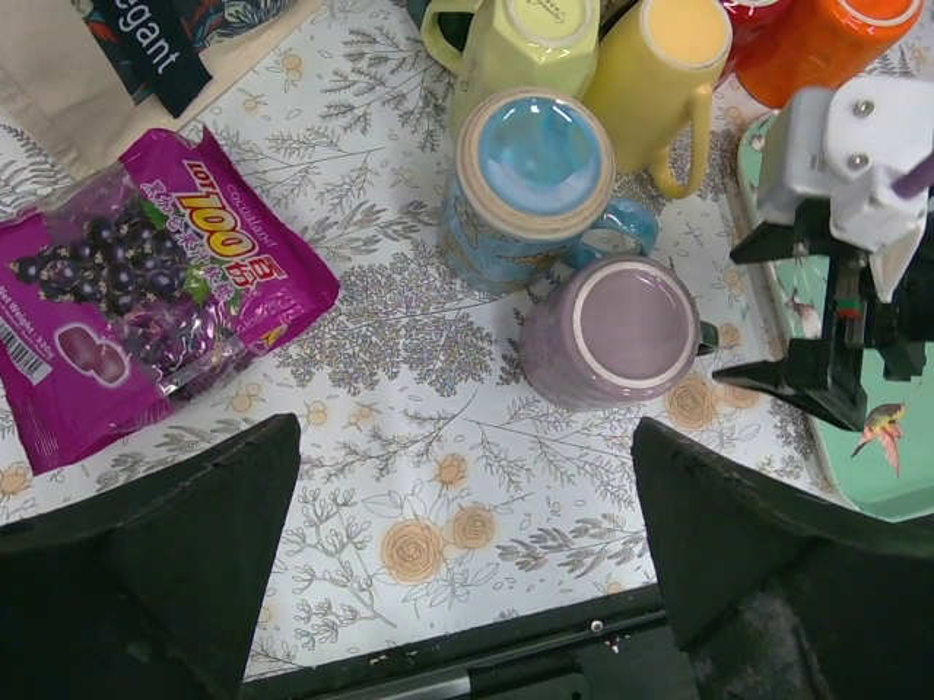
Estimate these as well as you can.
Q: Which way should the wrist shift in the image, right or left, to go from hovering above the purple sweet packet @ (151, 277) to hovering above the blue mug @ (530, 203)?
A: Right.
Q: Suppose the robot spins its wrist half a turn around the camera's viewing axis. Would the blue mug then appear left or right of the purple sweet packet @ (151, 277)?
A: Left.
